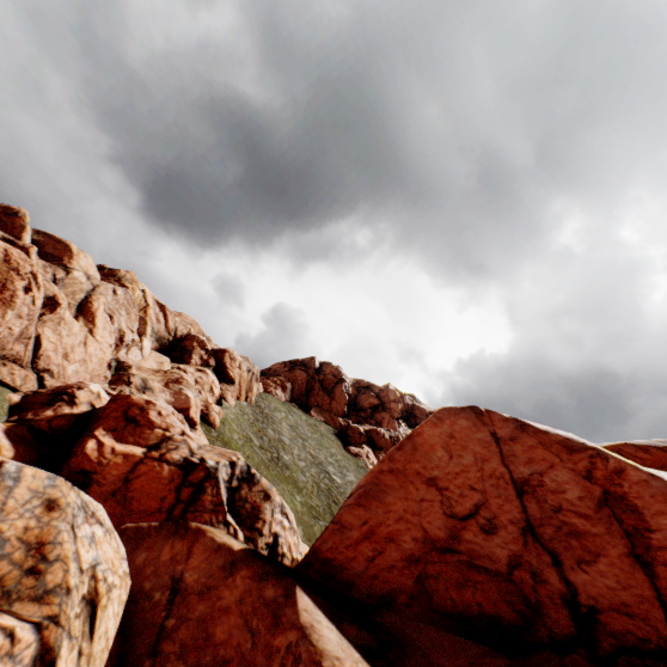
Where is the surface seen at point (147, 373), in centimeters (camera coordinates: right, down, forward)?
(-1615, 361, 3262)

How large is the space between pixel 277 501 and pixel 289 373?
171ft

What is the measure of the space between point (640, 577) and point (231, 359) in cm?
4228

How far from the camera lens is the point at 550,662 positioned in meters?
13.3

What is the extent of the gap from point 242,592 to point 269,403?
45.9 m

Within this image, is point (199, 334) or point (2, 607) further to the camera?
point (199, 334)

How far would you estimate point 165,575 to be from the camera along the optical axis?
36.8 feet

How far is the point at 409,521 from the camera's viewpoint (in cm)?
1674

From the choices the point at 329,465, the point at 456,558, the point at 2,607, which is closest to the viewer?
the point at 2,607

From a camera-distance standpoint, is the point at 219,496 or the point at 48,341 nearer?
the point at 219,496

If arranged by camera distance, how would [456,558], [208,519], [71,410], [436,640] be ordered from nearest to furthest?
[436,640] → [208,519] → [456,558] → [71,410]

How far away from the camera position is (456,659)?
10.7 m

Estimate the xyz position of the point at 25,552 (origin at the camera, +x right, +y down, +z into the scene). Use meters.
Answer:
(-6.06, 4.34, 7.18)

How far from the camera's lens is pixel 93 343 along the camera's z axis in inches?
936

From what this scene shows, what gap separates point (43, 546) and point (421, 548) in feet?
45.7

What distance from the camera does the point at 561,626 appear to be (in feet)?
46.3

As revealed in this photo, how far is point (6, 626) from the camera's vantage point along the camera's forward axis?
19.6ft

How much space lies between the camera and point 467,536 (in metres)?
16.5

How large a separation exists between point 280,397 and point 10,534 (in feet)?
181

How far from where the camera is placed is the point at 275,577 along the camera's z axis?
1099cm

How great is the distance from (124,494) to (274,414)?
39.1m

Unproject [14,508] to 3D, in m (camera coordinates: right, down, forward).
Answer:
(-6.56, 3.63, 7.54)

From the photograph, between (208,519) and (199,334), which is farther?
(199,334)
